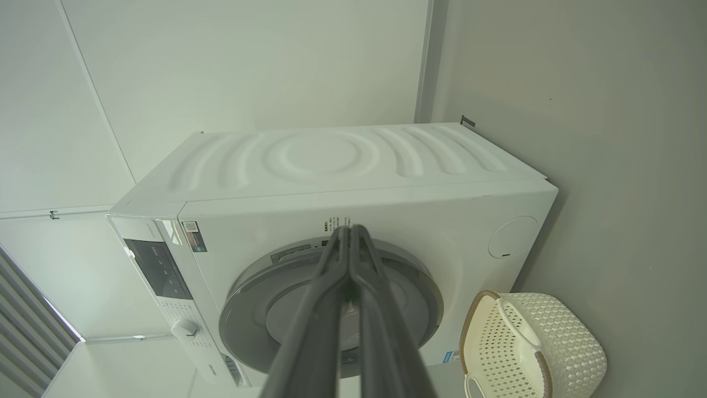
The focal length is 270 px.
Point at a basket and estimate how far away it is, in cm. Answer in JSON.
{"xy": [514, 361], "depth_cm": 66.7}
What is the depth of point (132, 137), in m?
0.971
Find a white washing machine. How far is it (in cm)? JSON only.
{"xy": [224, 221], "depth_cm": 44.2}
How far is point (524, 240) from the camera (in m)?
0.564
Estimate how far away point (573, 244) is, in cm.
51.0
